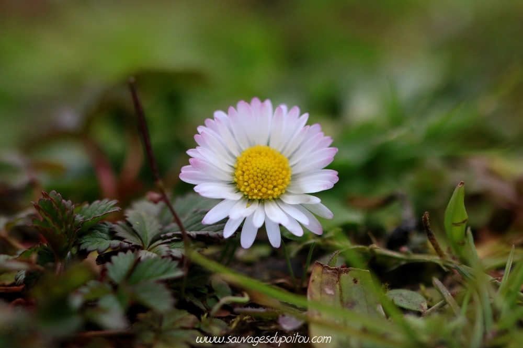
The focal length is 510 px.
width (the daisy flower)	2 cm.
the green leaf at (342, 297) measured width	1 cm.
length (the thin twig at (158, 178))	3 cm.
